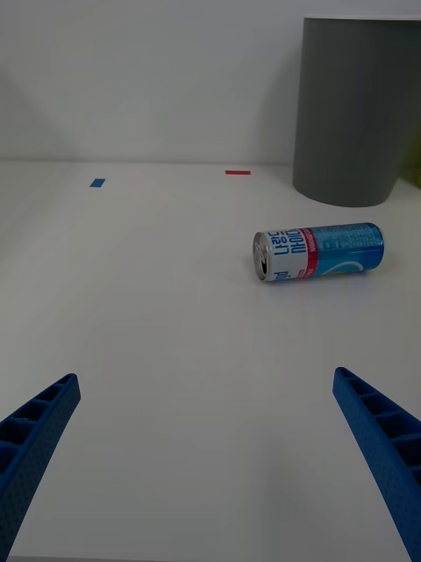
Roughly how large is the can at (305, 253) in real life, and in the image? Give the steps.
True size ≈ 13.8 cm
Opposite edges: (253, 258), (384, 247)
Apparent size = √((384 - 253)² + (258 - 247)²) = 131 px
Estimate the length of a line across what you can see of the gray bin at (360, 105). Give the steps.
True size ≈ 22.9 cm
Opposite edges: (352, 206), (366, 19)
Apparent size = √((366 - 352)² + (206 - 19)²) = 188 px
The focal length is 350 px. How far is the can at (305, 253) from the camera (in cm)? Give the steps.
Depth = focal length × true size / apparent size = 350 × 13.8 / 131 = 36.9 cm
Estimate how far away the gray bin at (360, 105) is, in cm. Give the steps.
Depth = focal length × true size / apparent size = 350 × 22.9 / 188 = 42.6 cm
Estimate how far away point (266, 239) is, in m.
0.347
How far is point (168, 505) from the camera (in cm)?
20.4
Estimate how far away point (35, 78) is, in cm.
57.3
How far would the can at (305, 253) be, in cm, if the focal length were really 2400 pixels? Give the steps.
Depth = focal length × true size / apparent size = 2400 × 13.8 / 131 = 252.8 cm
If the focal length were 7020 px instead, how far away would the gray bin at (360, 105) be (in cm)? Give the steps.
Depth = focal length × true size / apparent size = 7020 × 22.9 / 188 = 855.1 cm
